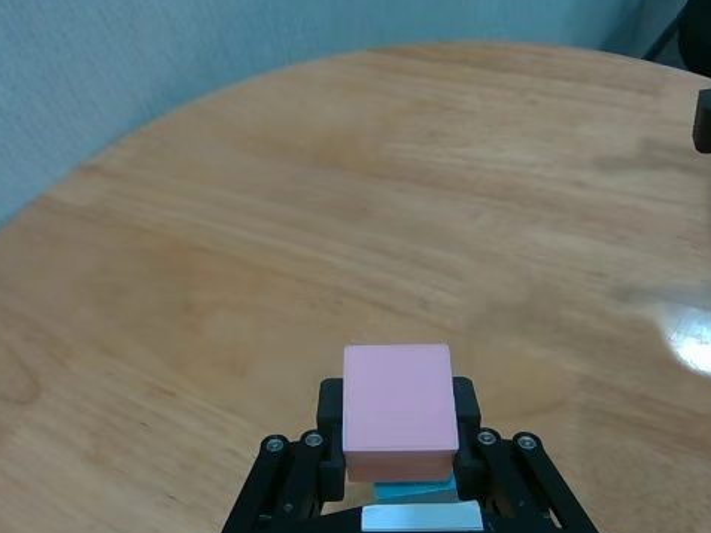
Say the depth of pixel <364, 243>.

Roughly 31.6 cm

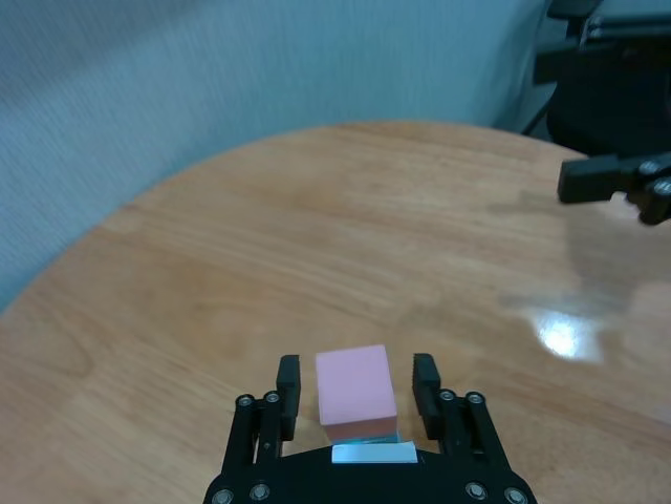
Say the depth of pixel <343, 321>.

Roughly 28.2 cm

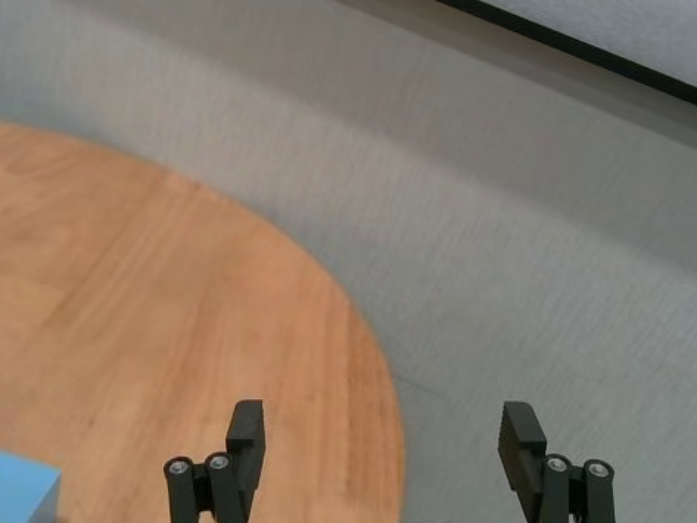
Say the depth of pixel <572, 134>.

Roughly 47.5 cm

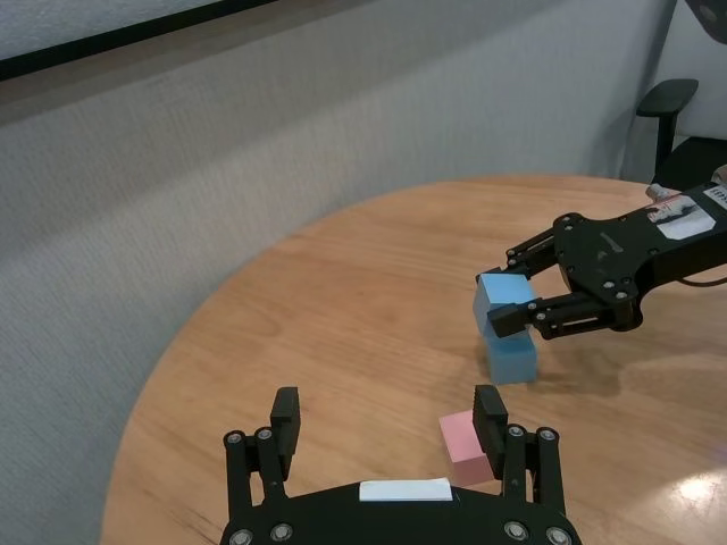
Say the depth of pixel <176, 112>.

Roughly 39.8 cm

